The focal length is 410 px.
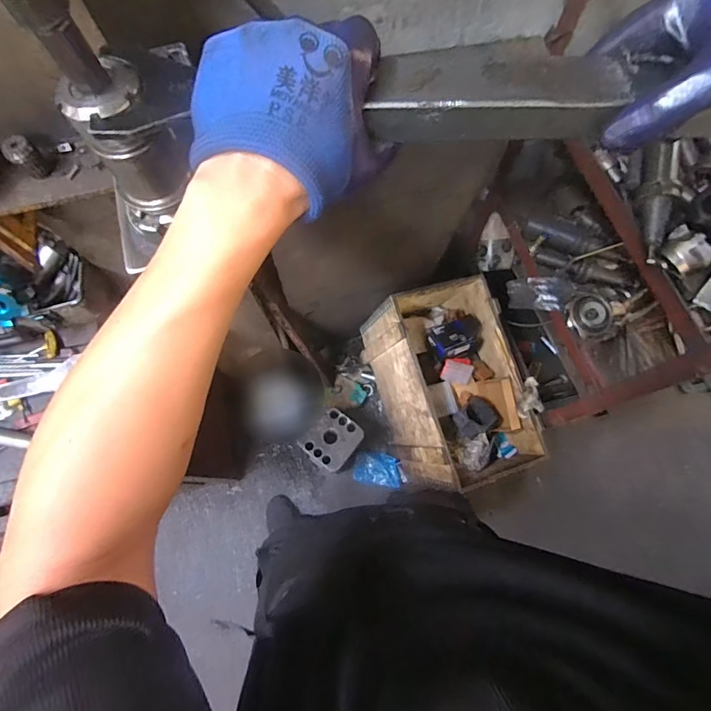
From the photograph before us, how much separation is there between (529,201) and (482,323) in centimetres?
33.9

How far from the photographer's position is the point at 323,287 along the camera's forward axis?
1062 mm

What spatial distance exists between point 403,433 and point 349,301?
430 mm

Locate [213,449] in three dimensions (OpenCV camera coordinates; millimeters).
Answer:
(-470, 311, 1355)

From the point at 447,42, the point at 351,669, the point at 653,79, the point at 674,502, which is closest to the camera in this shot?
the point at 351,669

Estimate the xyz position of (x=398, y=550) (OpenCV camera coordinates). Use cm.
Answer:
(4.3, 19.6, 41.3)

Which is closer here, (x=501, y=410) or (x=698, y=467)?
(x=501, y=410)

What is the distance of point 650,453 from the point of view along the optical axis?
132.9cm

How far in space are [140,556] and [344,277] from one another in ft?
2.751

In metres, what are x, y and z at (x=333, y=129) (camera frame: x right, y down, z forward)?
(-0.012, -0.127, 0.230)

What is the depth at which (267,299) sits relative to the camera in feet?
3.335

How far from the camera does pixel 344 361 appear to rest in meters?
1.490

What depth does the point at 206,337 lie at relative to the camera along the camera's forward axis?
0.797 feet

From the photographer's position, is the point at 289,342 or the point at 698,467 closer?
the point at 289,342

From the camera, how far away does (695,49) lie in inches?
9.29

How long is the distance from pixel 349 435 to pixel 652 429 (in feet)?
3.241

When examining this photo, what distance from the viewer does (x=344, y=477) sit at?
138.7cm

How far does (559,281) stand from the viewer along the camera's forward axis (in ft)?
2.956

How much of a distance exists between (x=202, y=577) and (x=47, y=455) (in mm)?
1300

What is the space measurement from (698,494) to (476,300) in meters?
0.945

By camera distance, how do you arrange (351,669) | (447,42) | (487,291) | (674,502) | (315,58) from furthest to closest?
1. (674,502)
2. (487,291)
3. (447,42)
4. (351,669)
5. (315,58)

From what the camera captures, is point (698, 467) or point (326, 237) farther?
point (698, 467)

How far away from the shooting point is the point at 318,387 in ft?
4.350
